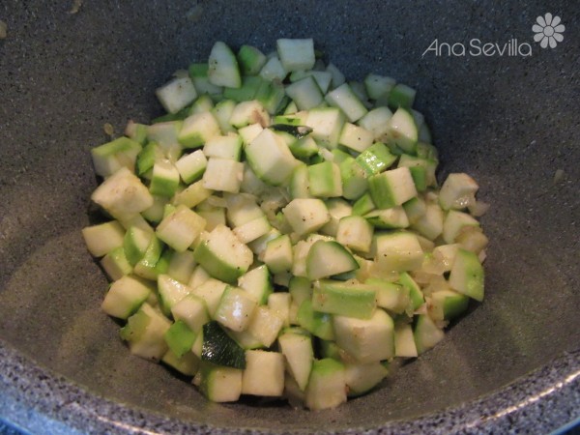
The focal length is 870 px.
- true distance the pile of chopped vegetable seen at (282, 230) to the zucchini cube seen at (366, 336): 6.8 cm.
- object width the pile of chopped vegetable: 17.0 cm.
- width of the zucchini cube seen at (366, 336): 2.1 cm.
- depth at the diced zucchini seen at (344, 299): 34.2 cm.
